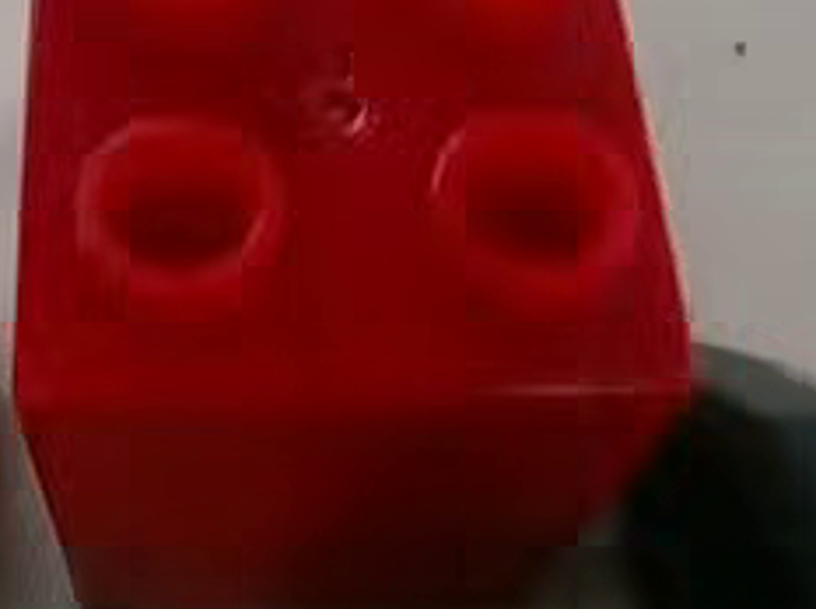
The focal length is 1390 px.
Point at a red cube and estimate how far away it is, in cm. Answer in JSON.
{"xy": [355, 344], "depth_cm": 7.1}
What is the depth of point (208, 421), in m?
0.071
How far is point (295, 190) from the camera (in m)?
0.075
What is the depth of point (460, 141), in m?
0.073
